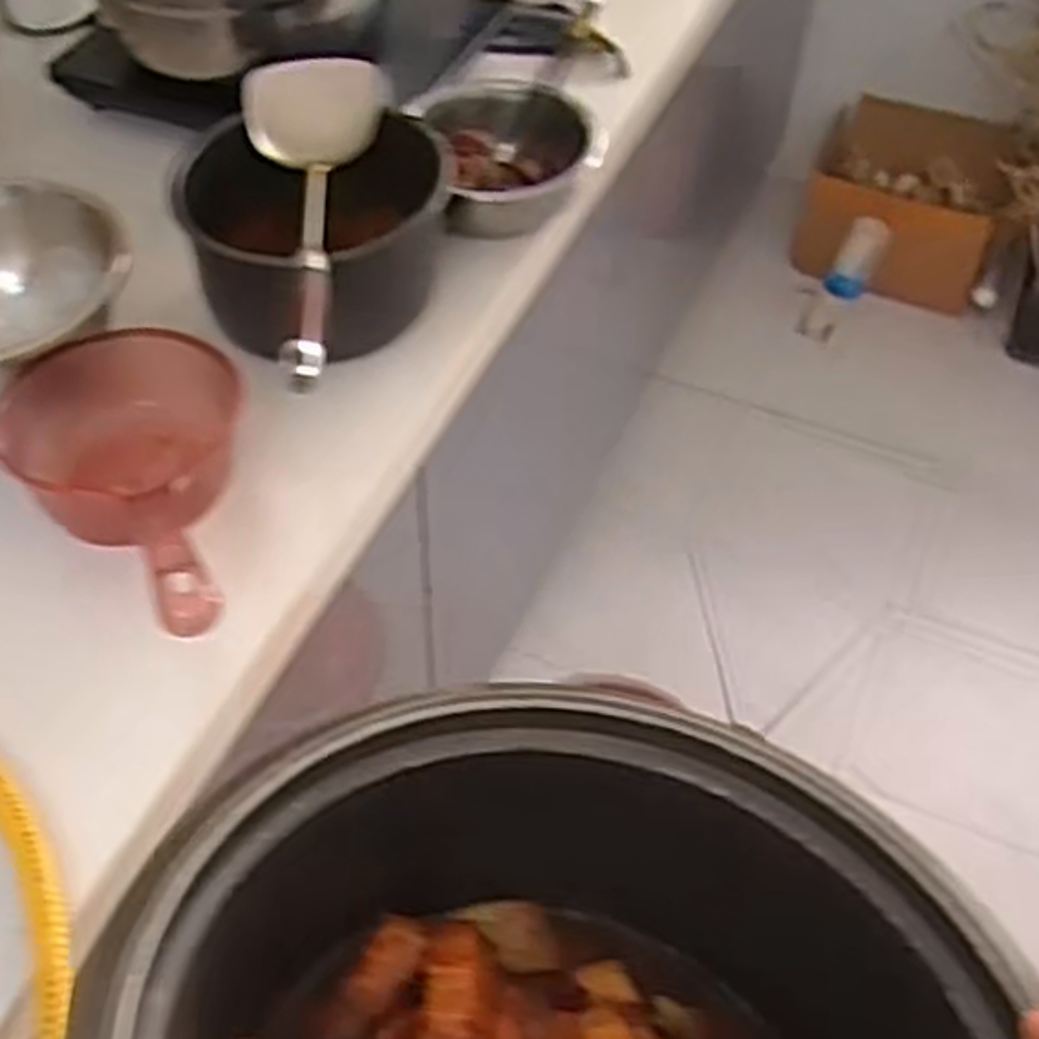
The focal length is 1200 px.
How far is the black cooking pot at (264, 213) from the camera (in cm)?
91.3
